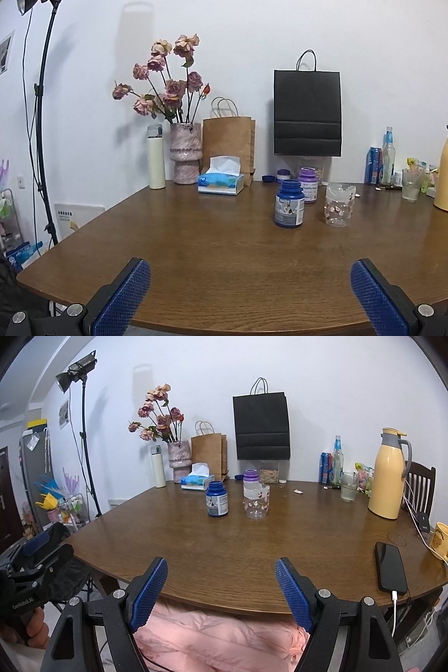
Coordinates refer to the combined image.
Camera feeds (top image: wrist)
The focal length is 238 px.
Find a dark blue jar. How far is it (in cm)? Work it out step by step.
Location: (289, 209)
Edge pixels: (288, 227), (291, 179)
Apparent size = √((291 - 288)² + (227 - 179)²) = 48 px
Actual size ≈ 10.3 cm
Depth = focal length · actual size / apparent size = 238 · 10.3 / 48 = 51.1 cm
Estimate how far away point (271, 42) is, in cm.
84.2
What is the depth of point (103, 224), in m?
0.482
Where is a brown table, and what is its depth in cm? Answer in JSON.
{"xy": [236, 262], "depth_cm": 37.3}
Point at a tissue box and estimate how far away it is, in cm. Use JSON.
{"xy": [221, 181], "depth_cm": 74.8}
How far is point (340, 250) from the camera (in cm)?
40.2
